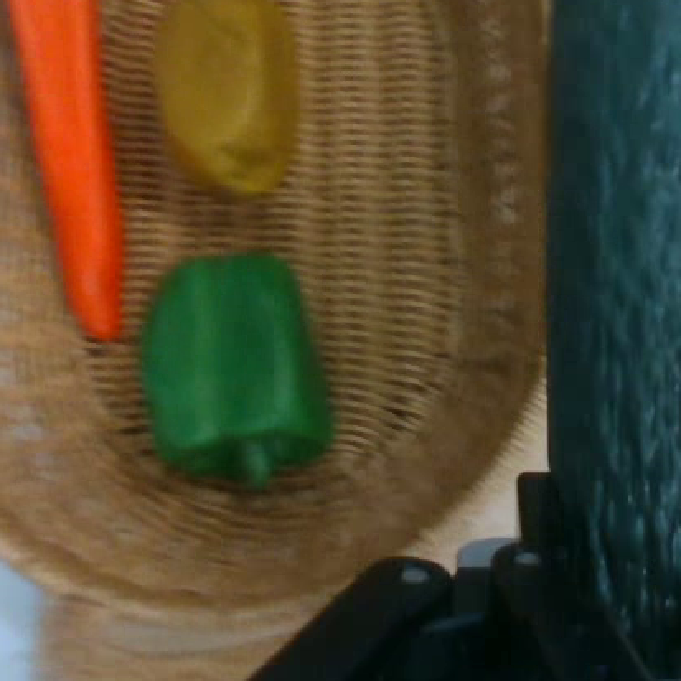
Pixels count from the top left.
The real-world width of the green bell pepper is close to 7 cm.
A string stretched from the carrot at (66, 136) to the green bell pepper at (236, 368) would measure 13 cm.
Looking at the long dark green cucumber and the carrot, the one further back is the carrot.
